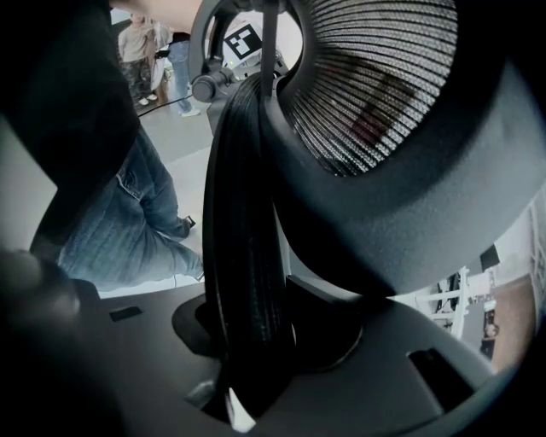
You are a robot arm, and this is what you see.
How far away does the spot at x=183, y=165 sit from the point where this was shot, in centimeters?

115.1 centimeters

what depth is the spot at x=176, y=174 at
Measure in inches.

44.3 inches

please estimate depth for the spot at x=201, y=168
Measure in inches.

46.2 inches

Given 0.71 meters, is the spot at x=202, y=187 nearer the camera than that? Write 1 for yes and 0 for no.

0

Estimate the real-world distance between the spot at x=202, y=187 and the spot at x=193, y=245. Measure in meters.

0.546 meters

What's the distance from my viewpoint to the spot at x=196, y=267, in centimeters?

79.7 centimeters

